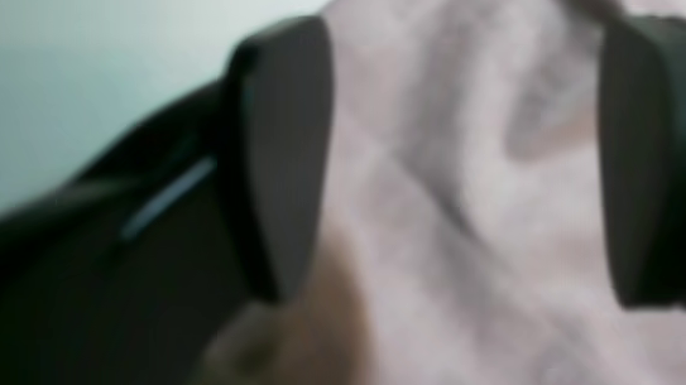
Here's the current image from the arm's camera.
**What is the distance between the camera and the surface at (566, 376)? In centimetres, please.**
18 centimetres.

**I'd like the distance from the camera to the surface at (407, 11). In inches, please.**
7 inches.

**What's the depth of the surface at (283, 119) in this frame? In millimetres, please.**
96 millimetres.

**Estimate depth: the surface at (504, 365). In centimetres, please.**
18 centimetres.

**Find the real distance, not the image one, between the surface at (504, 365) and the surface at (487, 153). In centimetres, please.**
5 centimetres.

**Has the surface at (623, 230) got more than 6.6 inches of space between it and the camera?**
No.

